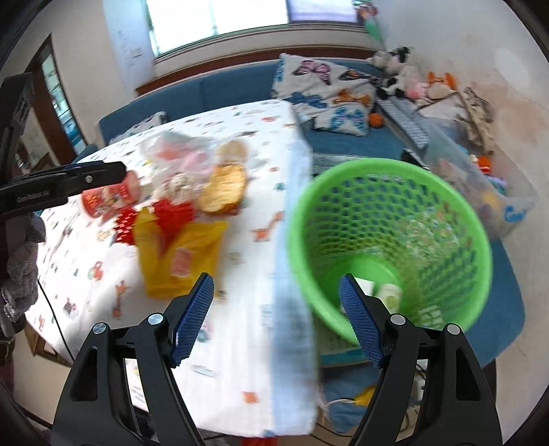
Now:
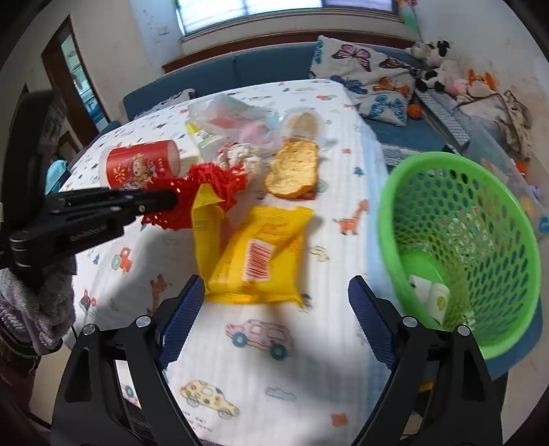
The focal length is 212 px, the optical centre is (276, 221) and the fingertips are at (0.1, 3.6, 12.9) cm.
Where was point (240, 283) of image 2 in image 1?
[169, 280]
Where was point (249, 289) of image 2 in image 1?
[176, 285]
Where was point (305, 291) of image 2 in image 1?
[222, 288]
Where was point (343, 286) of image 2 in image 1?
[252, 284]
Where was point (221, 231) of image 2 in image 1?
[159, 242]
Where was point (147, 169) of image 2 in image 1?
[113, 196]
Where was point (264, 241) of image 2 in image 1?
[187, 248]
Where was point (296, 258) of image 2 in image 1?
[214, 261]
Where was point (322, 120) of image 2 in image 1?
[248, 145]
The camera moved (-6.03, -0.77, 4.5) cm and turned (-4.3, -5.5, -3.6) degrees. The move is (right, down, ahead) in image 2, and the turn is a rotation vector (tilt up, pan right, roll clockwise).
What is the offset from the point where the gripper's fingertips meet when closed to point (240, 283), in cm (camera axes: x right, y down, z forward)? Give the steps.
In image 1: (169, 280)
Lens distortion: too large to triangulate
Depth ≈ 14.4 cm
Right of the camera ≈ -2.6 cm
Down from the camera ≈ 4.4 cm
From the fingertips = (right, down, depth) - fingertips = (-2.6, 4.4, 14.4) - (0.1, 3.6, 12.9) = (-2.7, 0.8, 1.5) cm
Between the fingers? maybe
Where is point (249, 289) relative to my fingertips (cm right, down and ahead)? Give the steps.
In image 1: (176, 285)
Lens distortion: too large to triangulate
Depth ≈ 14.6 cm
Right of the camera ≈ -1.9 cm
Down from the camera ≈ 4.9 cm
From the fingertips = (right, down, depth) - fingertips = (-1.9, 4.9, 14.6) - (0.1, 3.6, 12.9) = (-2.0, 1.3, 1.7) cm
Between the fingers? maybe
